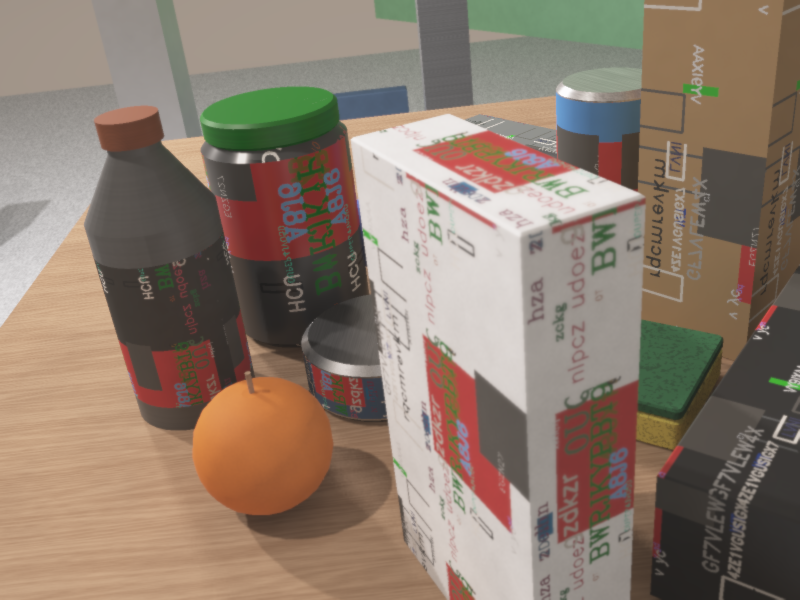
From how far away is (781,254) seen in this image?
1.459 ft

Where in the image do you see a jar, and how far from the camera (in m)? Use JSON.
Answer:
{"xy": [285, 207], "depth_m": 0.466}

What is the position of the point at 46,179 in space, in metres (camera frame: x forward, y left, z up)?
(3.414, 1.425, 0.486)

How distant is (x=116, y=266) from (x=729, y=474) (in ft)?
0.938

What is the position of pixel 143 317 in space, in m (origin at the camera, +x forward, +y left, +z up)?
(0.419, 0.127, -0.009)

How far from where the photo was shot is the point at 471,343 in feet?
0.790

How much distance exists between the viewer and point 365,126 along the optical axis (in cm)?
90.7

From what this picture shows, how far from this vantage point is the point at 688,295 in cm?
46.0

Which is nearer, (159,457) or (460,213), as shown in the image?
(460,213)

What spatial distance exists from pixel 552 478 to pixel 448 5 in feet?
6.300

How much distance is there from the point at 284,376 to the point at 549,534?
266 mm

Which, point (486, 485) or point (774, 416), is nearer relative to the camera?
point (486, 485)

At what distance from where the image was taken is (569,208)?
209mm

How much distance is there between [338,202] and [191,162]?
423mm

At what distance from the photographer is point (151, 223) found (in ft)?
1.308

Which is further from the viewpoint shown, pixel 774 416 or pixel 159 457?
pixel 159 457

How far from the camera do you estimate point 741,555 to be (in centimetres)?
29.0

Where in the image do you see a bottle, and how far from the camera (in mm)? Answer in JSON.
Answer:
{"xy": [164, 272], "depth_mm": 408}

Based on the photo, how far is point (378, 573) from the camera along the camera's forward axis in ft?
1.144
